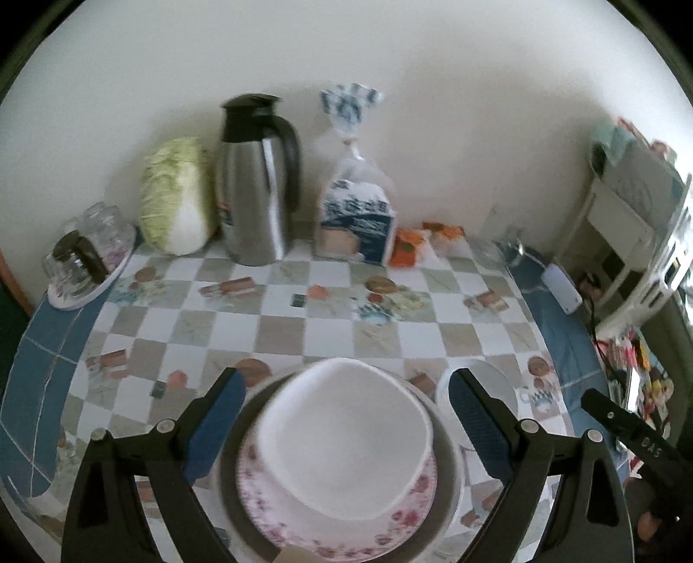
> As seen in the photo, which lies farther from the camera: the pale green cabbage located at column 177, row 198 or the grey metal basin located at column 446, row 459?
For the pale green cabbage located at column 177, row 198 versus the grey metal basin located at column 446, row 459, the deeper object is the pale green cabbage.
> How much farther into the scene does the surface at column 453, row 88 lie than the surface at column 498, row 425?
Along the optical axis, the surface at column 453, row 88 is offset behind the surface at column 498, row 425 by 10.4 inches.
> How far into the scene is the bench located at column 329, row 329, counting from the camera?
The depth of the bench located at column 329, row 329 is 14.6 inches.
> Is it the surface at column 332, row 232 or the steel vacuum jug located at column 255, row 181 that's closer to the camera?
Of the surface at column 332, row 232 and the steel vacuum jug located at column 255, row 181, the shallower in depth is the steel vacuum jug located at column 255, row 181.
> what's the real distance the surface at column 160, row 151 to the grey metal basin located at column 446, row 459
The direct distance between the surface at column 160, row 151 and the grey metal basin located at column 446, row 459 works out to 22.1 inches.
> The surface at column 160, row 151: less than 28 inches from camera? Return a boolean.
True
> How far are the bench located at column 329, row 329 and the steel vacuum jug located at column 255, row 181 from each other?
Measured point to point, the bench located at column 329, row 329 and the steel vacuum jug located at column 255, row 181 are 9.5 inches apart.
